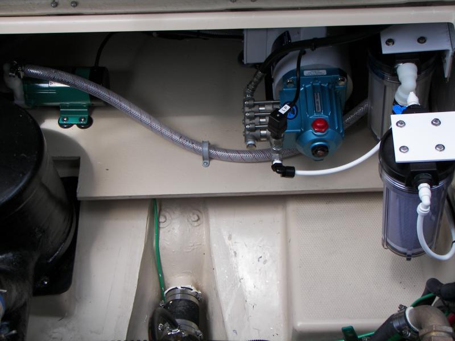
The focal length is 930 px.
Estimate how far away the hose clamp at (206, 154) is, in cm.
199.9
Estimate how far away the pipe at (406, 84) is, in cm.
164.9
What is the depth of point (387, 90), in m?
1.726
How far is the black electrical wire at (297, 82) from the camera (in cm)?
186.7
